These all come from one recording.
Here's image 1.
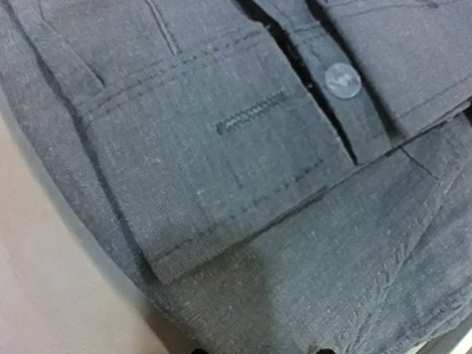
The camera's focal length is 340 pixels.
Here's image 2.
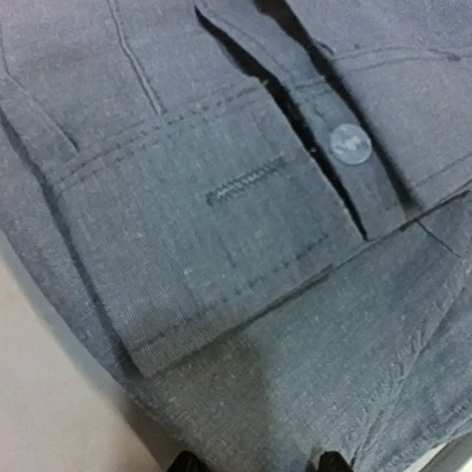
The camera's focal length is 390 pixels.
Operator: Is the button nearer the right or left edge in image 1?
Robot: right
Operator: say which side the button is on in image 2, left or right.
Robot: right
